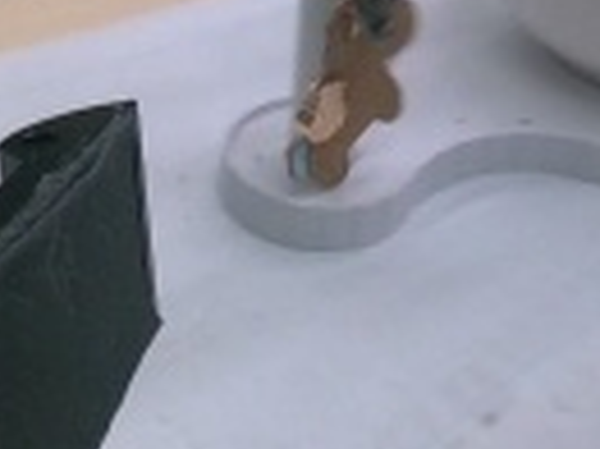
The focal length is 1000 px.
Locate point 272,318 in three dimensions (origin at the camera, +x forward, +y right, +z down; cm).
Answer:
(26.5, -0.6, 2.4)

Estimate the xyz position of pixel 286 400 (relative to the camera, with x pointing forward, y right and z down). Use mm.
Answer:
(244, -3, 42)

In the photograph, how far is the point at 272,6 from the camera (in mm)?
390

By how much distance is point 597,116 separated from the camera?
12.80 inches

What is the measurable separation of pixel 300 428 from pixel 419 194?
0.092m

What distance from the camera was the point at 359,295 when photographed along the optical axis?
27.3cm

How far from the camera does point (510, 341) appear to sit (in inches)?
10.35

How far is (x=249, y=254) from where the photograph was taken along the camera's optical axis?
0.282 meters

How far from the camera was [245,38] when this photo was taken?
371 millimetres

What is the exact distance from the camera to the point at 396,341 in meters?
0.261

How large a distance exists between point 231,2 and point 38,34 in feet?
0.241

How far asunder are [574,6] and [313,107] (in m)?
0.097

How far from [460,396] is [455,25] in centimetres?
16.7

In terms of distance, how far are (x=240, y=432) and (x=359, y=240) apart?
0.239ft

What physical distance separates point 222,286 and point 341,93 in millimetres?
61

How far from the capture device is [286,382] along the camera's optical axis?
24.9cm

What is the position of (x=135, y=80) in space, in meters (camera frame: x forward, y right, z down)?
(0.344, -0.055, -0.049)

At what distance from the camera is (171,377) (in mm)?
248
